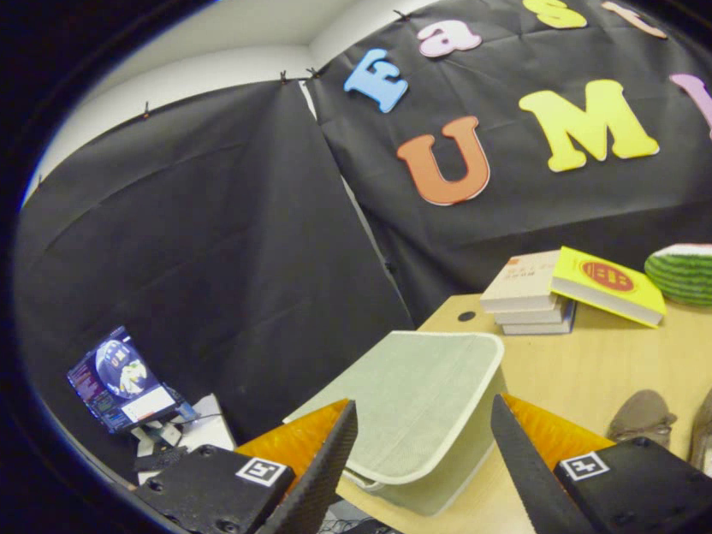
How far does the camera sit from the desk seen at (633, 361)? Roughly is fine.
27 cm, roughly.
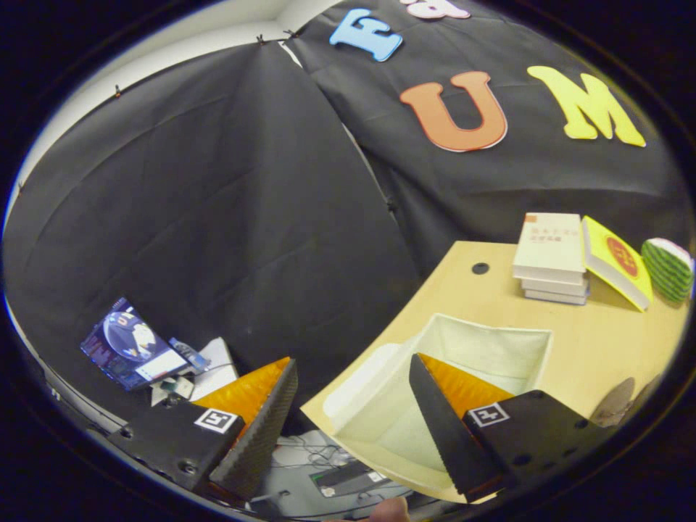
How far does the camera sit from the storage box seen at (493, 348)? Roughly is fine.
29 cm, roughly.
